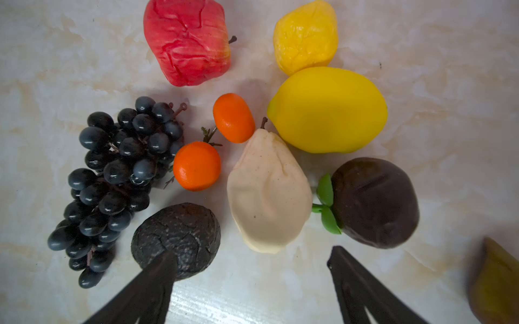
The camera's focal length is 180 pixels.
After a vertical flip (top swapped with bottom), which half of the image would the avocado be in, right or left?
(a) right
(b) left
b

To reach the cream pear starting at the avocado, which would be the wrong way to move in the image, right or left?
(a) left
(b) right
a

